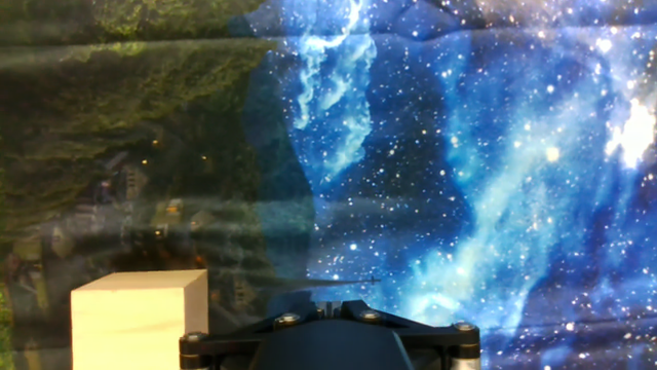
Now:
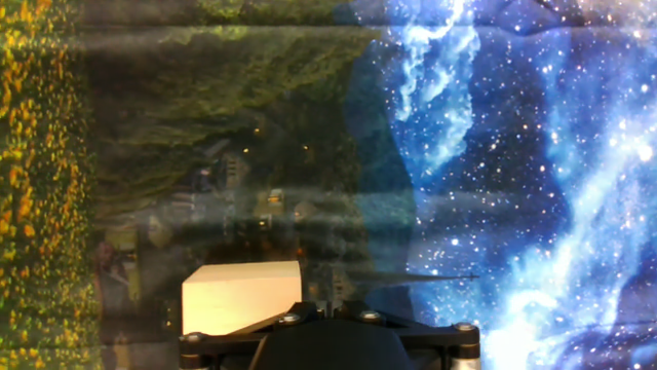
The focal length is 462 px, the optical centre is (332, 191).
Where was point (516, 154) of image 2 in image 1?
[415, 159]
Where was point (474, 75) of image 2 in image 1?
[371, 82]
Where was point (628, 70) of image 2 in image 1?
[533, 71]
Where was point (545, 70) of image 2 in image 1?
[444, 74]
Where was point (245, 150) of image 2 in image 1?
[144, 162]
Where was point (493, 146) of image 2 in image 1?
[391, 152]
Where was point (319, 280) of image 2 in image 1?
[221, 286]
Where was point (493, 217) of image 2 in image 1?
[391, 222]
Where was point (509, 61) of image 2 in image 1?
[407, 67]
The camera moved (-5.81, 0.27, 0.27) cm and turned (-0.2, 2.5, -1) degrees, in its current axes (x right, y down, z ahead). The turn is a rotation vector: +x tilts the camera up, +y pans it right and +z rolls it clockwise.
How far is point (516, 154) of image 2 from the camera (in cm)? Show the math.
Same point in image 1: (415, 159)
Lens distortion: small
Corrected for the turn = (415, 159) rotated by (0.2, -2.5, 1) degrees = (395, 159)
Shift in x = 395 - 516 = -121 px
Pixels from centre = 395 - 332 = 63 px
Depth = (focal length * move right - pixels from centre * move ahead) / shift = (462 * (-5.81) - 63 * 0.27) / (-121) = (-2684.22 - 17.01) / (-121) = -2701.23 / (-121) = 22.3 cm
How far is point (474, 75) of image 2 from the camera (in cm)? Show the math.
Same point in image 1: (371, 82)
Lens distortion: small
Corrected for the turn = (371, 82) rotated by (0.2, -2.5, 1) degrees = (353, 81)
Shift in x = 353 - 474 = -121 px
Pixels from centre = 353 - 332 = 21 px
Depth = (focal length * move right - pixels from centre * move ahead) / shift = (462 * (-5.81) - 21 * 0.27) / (-121) = (-2684.22 - 5.67) / (-121) = -2689.89 / (-121) = 22.2 cm
